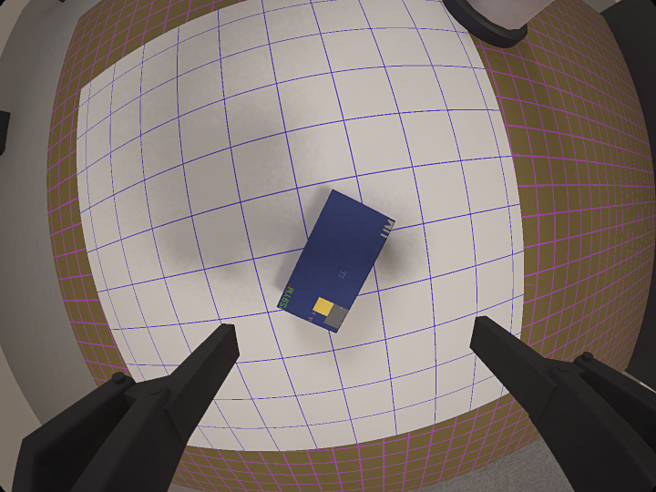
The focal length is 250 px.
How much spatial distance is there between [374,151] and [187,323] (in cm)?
18.9

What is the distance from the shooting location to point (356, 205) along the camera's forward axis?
13.5 cm

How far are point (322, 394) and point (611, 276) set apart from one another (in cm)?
38.0

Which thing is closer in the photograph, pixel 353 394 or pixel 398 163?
pixel 398 163

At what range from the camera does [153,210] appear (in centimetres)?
16.0

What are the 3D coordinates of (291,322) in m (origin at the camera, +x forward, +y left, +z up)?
(0.172, 0.026, -0.054)

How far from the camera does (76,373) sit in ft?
3.149

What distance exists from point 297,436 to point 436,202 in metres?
0.235

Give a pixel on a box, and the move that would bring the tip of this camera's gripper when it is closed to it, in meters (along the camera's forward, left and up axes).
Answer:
[335, 261], offset (0.041, 0.009, 0.031)

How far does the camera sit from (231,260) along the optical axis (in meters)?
0.166

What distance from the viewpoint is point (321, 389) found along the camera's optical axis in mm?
181

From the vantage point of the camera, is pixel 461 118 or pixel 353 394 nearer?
pixel 461 118

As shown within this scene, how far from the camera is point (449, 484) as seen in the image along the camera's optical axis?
0.300m

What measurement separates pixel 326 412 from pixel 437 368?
0.332 feet

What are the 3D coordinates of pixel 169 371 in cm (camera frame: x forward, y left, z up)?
(17.9, 14.4, -11.4)

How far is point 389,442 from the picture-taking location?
0.633 feet

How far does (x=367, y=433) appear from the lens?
18.9 cm

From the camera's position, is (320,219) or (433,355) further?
(433,355)
